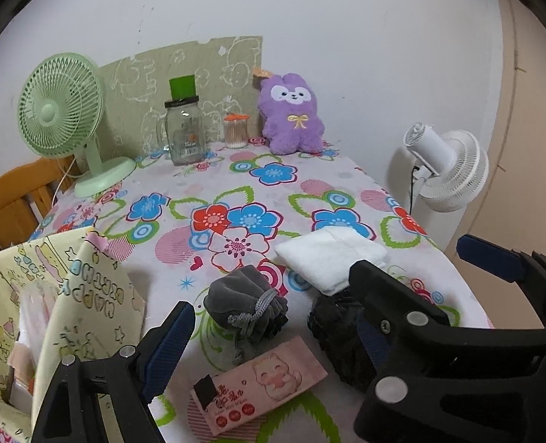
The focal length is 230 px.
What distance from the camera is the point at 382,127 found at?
637 millimetres

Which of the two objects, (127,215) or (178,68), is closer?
(127,215)

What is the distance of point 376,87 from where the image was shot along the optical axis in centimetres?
55.6

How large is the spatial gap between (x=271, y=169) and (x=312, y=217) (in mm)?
160

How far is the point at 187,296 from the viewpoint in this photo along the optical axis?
199 mm

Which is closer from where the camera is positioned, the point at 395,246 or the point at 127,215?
the point at 395,246

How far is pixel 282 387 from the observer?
0.126m

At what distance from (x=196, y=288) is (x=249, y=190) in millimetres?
190

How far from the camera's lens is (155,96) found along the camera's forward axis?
46.4 centimetres

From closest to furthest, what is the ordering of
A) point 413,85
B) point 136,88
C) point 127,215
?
point 127,215, point 136,88, point 413,85

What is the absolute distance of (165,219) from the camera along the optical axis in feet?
0.983

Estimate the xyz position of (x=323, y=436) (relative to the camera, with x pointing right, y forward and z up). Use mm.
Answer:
(34, 101, -143)

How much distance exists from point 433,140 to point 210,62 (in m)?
0.611

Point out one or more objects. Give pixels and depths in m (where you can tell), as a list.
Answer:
- small cotton-swab jar (235, 130): 0.491 m
- folded white cloth (331, 258): 0.176 m
- yellow fabric box (47, 316)
- purple plush rabbit (291, 114): 0.453 m
- grey drawstring pouch (247, 308): 0.150 m
- green desk fan (66, 119)

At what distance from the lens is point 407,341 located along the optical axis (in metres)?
0.050

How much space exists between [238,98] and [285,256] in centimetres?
48.6

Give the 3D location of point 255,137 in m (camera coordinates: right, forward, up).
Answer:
(-0.047, 0.586, 0.224)

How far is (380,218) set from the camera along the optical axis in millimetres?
296
